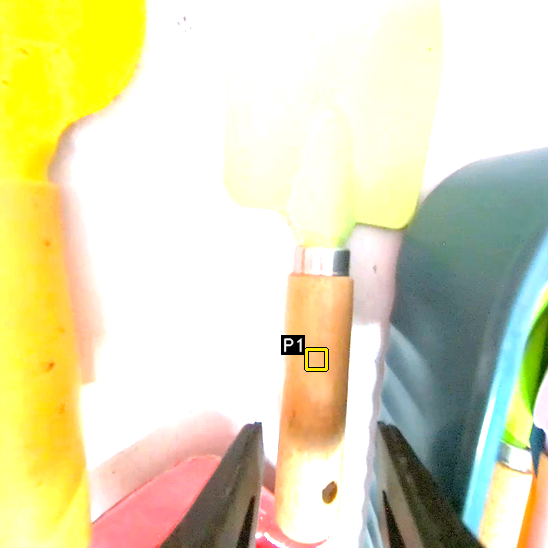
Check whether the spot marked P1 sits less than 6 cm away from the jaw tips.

yes

